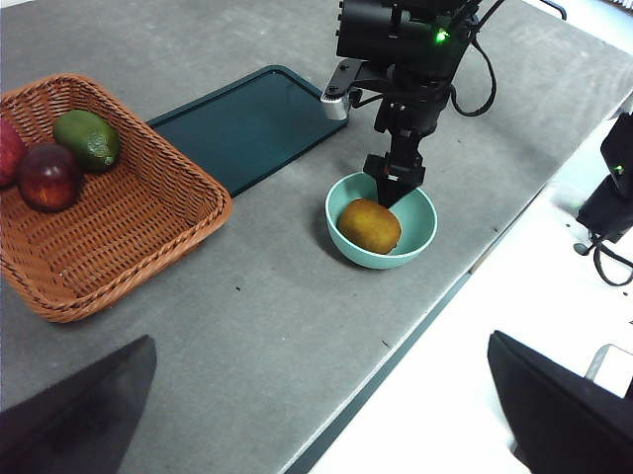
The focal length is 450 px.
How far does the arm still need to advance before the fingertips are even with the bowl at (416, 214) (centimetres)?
37.6cm

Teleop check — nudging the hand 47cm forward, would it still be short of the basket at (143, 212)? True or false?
false

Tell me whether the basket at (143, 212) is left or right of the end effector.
left

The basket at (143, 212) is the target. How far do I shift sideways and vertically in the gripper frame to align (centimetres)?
19.6cm to the left, then 7.5cm down

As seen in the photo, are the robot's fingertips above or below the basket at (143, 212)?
below

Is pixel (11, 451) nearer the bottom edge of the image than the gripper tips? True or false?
true

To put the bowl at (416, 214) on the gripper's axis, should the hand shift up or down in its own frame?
down

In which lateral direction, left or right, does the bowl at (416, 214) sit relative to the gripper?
right

